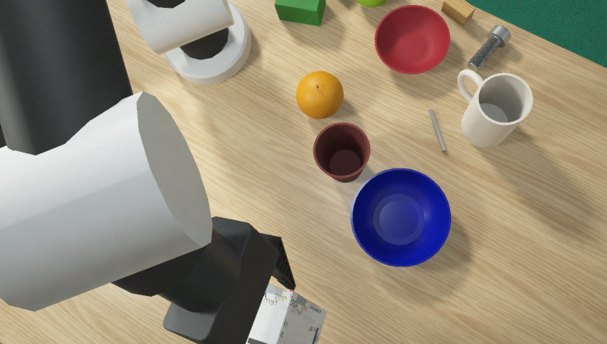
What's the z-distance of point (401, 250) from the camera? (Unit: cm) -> 75
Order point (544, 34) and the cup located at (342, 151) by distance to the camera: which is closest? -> cup located at (342, 151)
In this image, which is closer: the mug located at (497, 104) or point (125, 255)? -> point (125, 255)
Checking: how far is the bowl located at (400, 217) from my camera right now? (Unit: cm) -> 76
